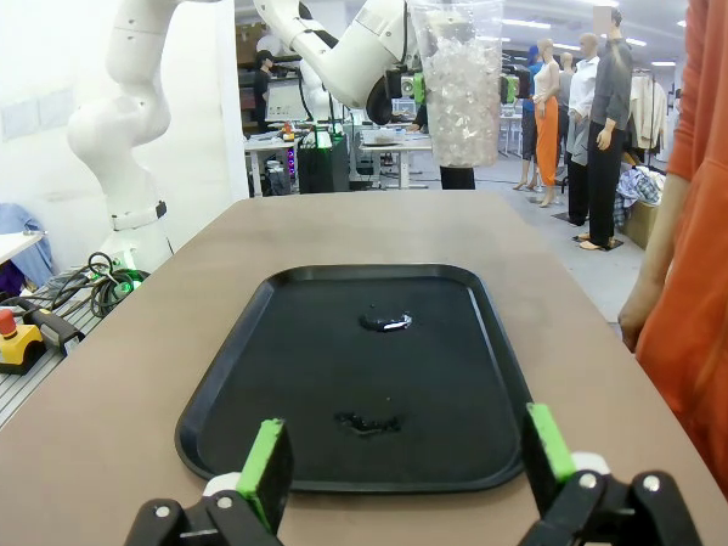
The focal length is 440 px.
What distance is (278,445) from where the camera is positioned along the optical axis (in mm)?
122

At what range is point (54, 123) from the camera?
69.64 inches

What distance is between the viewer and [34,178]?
186.9 cm

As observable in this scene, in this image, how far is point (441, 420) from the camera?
29.4 centimetres

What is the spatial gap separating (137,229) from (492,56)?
74.4 centimetres

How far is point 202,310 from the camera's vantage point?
0.479 metres

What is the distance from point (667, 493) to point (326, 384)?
0.288 meters

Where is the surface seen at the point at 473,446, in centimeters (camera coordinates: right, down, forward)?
(7.1, 11.3, 26.8)

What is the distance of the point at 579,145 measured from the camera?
3071mm

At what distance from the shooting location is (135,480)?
9.90 inches

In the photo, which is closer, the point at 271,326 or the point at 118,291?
the point at 271,326

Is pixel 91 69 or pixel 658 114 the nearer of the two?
pixel 91 69

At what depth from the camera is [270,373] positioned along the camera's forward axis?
14.22 inches

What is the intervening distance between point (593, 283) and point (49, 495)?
2.747 m

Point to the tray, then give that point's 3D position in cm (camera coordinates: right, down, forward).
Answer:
(349, 381), at (-1.2, 8.6, 34.4)

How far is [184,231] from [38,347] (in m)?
1.380

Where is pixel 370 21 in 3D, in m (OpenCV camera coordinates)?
(0.008, -0.342, 0.538)

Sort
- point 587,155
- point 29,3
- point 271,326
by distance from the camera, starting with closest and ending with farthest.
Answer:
point 271,326 < point 29,3 < point 587,155
